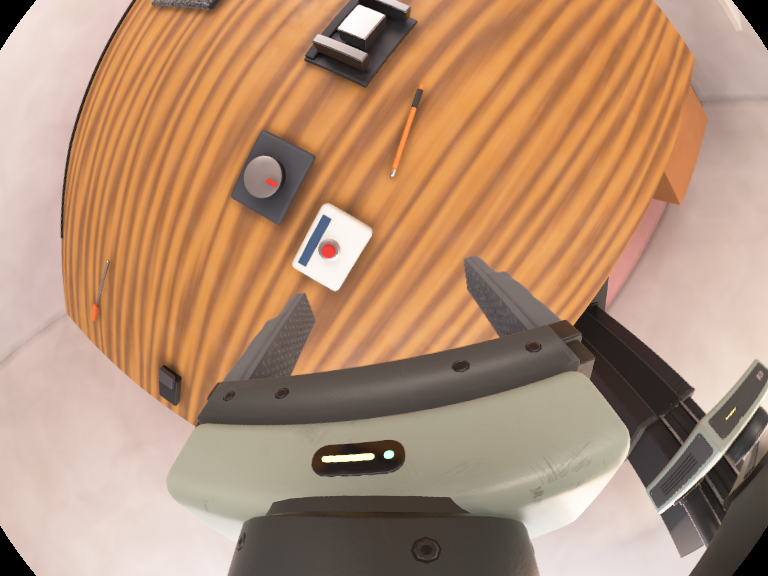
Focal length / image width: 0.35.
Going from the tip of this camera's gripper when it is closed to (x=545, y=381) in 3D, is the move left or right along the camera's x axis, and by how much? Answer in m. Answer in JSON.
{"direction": "right", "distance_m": 0.035}

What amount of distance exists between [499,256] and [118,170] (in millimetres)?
845

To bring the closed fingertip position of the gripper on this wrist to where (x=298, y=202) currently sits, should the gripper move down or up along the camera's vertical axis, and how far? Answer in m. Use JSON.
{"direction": "up", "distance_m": 0.142}

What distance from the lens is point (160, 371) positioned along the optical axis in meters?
0.521

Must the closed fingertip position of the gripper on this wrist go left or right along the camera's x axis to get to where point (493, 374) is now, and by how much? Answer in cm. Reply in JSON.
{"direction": "right", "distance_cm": 2.5}

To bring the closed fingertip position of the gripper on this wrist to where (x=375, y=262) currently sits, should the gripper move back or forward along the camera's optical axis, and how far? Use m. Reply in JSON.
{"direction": "forward", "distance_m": 0.268}

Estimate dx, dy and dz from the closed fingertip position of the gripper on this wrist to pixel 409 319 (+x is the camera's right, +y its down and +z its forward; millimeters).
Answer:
(45, 55, 308)

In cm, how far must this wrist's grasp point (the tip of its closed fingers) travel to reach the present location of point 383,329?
32.5

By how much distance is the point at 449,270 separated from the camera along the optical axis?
458 mm

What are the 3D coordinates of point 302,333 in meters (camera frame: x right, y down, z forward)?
(-0.052, 0.029, 0.166)

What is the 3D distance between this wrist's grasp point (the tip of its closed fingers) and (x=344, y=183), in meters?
0.283

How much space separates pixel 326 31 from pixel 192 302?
581 millimetres

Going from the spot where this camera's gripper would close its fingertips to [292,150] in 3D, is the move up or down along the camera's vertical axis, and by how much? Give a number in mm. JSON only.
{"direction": "up", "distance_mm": 217}

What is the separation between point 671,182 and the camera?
0.573 m

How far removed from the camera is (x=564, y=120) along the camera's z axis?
13.65 inches

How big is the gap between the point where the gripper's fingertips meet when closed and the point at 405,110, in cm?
32.9

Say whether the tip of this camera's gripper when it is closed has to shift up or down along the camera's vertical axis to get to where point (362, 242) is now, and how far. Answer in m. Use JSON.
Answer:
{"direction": "up", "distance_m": 0.072}

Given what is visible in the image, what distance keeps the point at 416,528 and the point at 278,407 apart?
2.00 inches

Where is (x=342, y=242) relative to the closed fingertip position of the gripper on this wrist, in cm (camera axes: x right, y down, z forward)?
(-6.5, -7.2, 22.5)

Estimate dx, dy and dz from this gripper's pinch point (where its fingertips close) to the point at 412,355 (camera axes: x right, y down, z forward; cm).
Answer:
(5.5, 13.1, 33.9)
